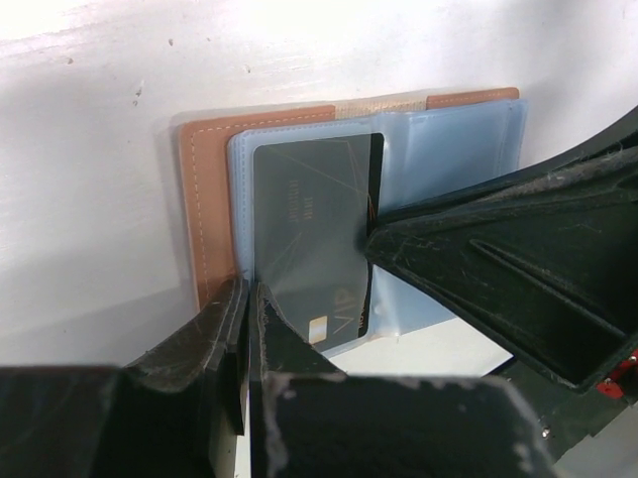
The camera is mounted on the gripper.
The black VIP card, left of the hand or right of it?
Right
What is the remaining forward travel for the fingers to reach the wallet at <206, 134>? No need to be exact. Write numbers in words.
One inch
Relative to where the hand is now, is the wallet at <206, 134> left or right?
Left
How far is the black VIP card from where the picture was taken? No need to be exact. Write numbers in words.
Six inches
